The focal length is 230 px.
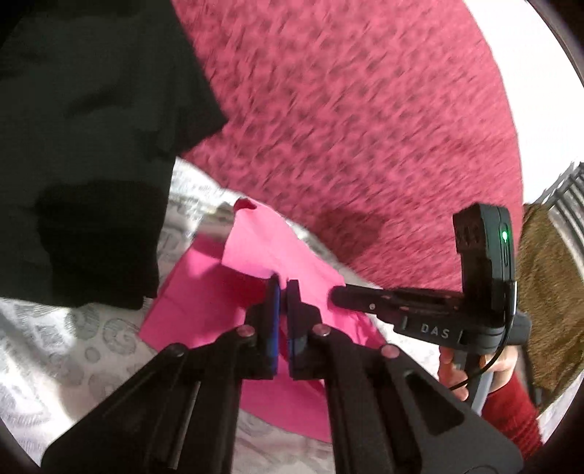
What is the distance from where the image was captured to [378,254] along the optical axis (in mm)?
287

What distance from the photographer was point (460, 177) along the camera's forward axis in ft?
0.717

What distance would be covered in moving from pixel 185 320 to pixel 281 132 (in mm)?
166

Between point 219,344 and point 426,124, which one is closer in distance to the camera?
point 219,344

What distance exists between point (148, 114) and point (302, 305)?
0.479ft

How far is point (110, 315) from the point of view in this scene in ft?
0.320

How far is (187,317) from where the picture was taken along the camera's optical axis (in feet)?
0.441

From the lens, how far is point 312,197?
8.79 inches

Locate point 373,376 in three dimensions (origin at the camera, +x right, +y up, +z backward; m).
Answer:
(0.032, -0.051, -0.063)

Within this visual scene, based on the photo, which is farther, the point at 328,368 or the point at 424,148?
the point at 424,148

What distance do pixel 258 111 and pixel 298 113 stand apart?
34mm

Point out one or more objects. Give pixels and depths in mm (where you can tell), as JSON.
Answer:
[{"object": "patterned blanket", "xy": [73, 350]}, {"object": "pink pants", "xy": [204, 306], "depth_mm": 146}]

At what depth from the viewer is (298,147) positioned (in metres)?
0.190

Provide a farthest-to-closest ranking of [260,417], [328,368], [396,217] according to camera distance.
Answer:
[396,217] > [260,417] > [328,368]

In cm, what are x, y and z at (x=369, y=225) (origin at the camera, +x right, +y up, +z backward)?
(10.3, 0.7, -25.3)

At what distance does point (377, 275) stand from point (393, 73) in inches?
10.84

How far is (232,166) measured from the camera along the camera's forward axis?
0.196 metres

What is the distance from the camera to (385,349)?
67mm
